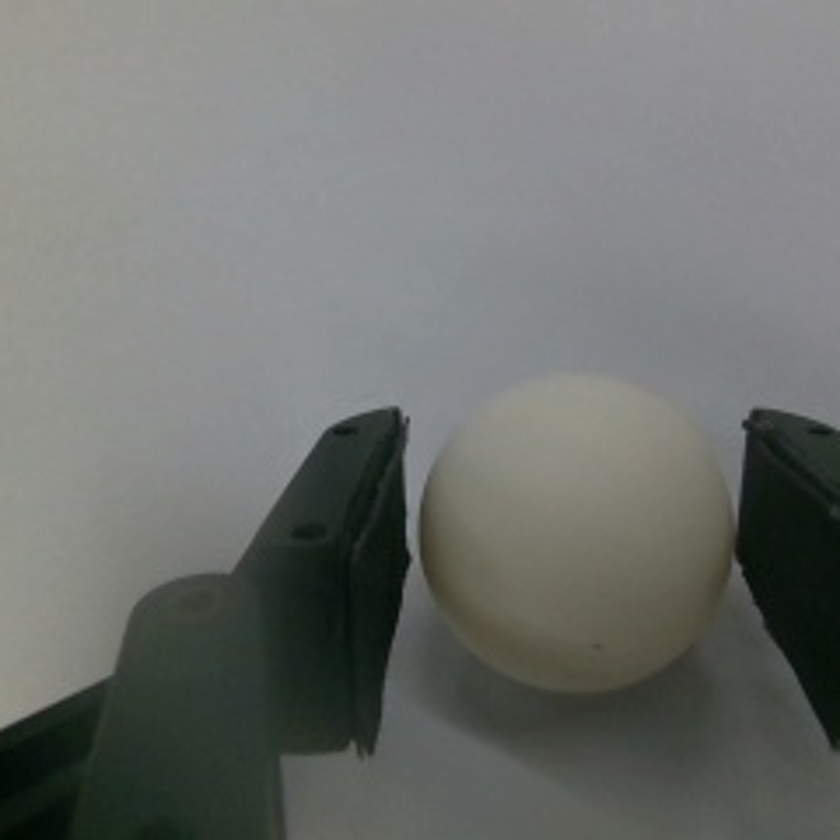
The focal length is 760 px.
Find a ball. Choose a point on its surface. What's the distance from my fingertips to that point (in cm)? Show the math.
Where the fingertips would meet: at (566, 463), depth ≈ 11.2 cm
Ball: at (575, 554), depth ≈ 7.6 cm
Ahead = object depth − fingertip depth = 7.6 − 11.2 = -3.6 cm
Right of the fingertips ≈ -0.2 cm
Down from the fingertips ≈ 0.7 cm
Distance = √(ahead² + right² + down²) = √((-3.6)² + (-0.2)² + 0.7²) = 3.7 cm
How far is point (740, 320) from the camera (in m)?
0.145
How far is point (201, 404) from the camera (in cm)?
13.9
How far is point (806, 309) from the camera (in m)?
0.146
